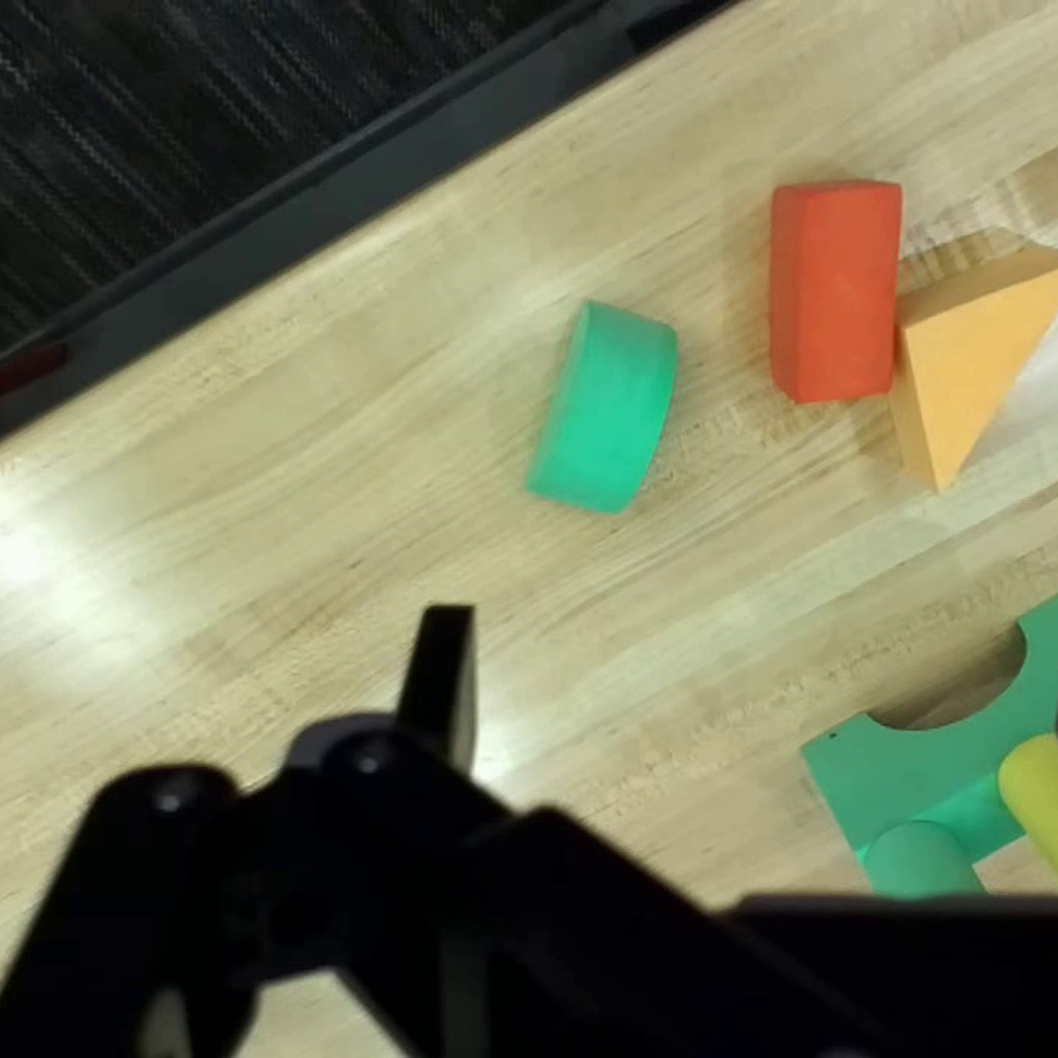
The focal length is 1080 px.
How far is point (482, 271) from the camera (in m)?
0.406
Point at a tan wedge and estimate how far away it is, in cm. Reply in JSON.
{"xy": [979, 353], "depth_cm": 40.1}
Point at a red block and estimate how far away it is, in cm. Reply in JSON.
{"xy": [836, 291], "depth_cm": 38.4}
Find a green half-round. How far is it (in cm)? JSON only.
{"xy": [603, 407], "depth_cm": 39.3}
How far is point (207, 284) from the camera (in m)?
1.359
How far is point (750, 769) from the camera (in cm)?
50.8
